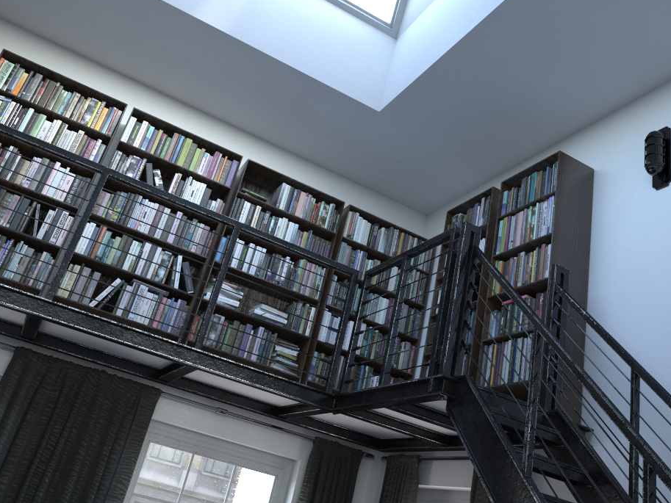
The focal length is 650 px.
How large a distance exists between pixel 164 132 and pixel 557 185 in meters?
2.83

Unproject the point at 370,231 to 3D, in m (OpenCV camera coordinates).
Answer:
(0.28, -0.16, 5.31)

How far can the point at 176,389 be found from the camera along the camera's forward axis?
4551 mm

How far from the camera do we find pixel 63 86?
4.58m

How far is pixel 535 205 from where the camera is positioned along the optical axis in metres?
4.07

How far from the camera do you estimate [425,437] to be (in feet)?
13.9

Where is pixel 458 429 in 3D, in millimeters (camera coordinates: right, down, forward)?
(550, 790, 2940)

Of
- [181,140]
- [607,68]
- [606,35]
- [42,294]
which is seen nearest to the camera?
[606,35]

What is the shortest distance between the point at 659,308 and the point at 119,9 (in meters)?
3.76

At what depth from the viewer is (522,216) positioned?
412 centimetres

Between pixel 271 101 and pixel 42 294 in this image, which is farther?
pixel 271 101

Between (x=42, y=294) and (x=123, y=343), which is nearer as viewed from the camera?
(x=123, y=343)

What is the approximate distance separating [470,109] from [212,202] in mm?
1959

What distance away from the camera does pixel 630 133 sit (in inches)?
153

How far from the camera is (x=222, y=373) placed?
375 centimetres

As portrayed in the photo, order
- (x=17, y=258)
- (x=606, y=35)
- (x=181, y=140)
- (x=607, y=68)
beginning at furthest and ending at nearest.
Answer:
(x=181, y=140) → (x=17, y=258) → (x=607, y=68) → (x=606, y=35)

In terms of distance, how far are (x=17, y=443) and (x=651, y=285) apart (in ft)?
12.1

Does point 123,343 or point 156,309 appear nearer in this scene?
point 123,343

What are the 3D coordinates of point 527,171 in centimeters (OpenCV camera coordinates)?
(127, -53, 425)

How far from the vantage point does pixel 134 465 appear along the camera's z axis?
4.25 metres

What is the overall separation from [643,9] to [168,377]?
355 centimetres

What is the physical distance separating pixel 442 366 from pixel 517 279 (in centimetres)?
109

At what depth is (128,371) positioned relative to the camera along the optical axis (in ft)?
14.3
